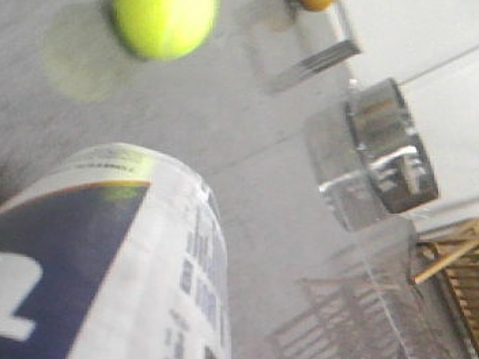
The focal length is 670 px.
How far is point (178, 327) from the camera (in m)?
0.12
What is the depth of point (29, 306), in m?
0.10
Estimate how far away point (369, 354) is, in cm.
73.7
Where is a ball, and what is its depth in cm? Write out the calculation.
Pixel: (162, 18)
Endpoints: (114, 20), (214, 20)
Span in pixels = 214 - 114 = 100 px
Real span: about 6.6 cm
Depth = focal length * real span / span in pixels = 670 * 6.6 / 100 = 44.2 cm
